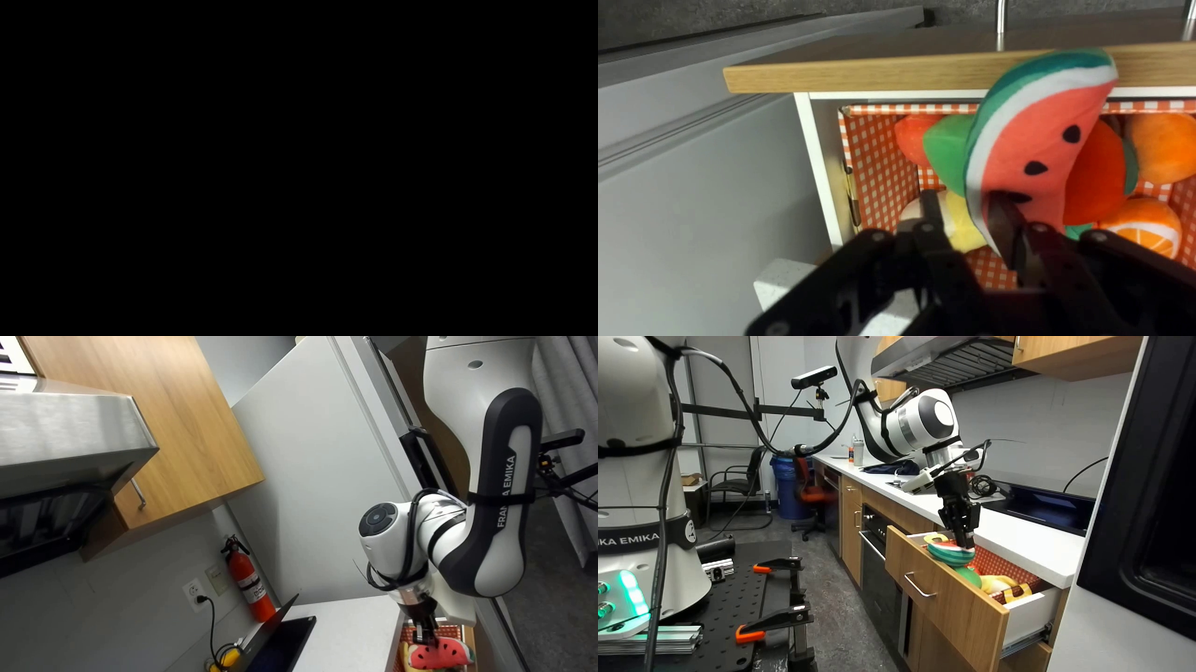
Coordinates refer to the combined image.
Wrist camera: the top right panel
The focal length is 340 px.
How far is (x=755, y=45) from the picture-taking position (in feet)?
1.282

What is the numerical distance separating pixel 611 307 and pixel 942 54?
0.294 meters

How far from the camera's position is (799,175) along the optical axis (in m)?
0.438

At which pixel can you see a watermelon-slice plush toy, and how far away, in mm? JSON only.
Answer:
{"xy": [1033, 141], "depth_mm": 135}

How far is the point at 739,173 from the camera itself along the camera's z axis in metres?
0.350

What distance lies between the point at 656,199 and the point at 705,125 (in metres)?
0.076

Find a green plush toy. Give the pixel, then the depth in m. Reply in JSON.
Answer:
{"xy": [946, 149], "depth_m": 0.238}

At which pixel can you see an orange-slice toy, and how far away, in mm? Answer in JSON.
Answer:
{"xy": [1151, 226], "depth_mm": 253}

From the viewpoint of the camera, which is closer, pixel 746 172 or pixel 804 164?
pixel 746 172

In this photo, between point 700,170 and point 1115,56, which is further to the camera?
point 700,170

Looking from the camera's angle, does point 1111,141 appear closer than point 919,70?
No

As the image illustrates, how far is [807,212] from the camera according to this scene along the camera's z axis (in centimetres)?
45.8

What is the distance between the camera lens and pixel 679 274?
0.299 m

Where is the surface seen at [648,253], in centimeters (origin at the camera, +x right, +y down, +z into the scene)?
(-19.8, 6.7, 27.3)

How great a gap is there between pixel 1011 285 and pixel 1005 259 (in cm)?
16.8

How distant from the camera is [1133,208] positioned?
26.5 centimetres

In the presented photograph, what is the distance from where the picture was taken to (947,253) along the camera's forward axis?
4.07 inches

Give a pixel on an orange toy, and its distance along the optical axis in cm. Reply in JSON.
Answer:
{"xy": [1163, 146], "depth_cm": 21.7}

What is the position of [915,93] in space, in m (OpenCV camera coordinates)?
(0.011, -0.049, 0.222)

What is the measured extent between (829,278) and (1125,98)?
0.181m

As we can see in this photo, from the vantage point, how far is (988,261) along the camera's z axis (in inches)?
12.50
